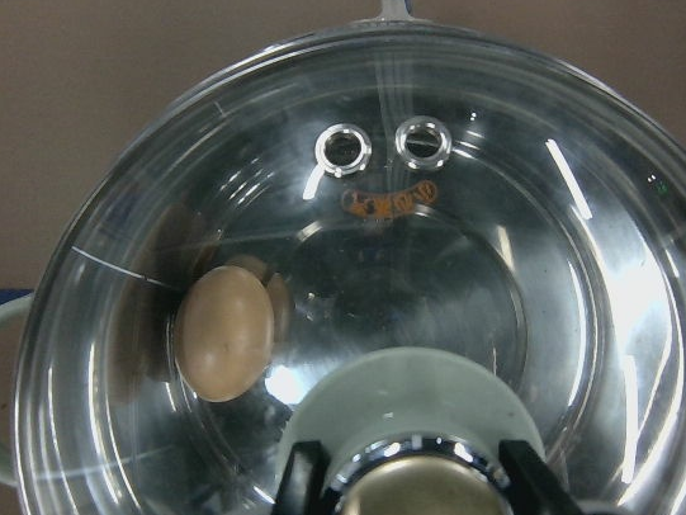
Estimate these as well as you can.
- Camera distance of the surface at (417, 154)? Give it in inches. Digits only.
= 9.7
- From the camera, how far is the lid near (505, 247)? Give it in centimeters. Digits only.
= 26.7
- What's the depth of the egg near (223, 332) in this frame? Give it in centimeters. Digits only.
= 24.6
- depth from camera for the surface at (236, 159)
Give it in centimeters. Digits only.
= 22.2
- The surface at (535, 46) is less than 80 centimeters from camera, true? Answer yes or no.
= yes
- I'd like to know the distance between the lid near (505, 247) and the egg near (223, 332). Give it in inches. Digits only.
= 5.1
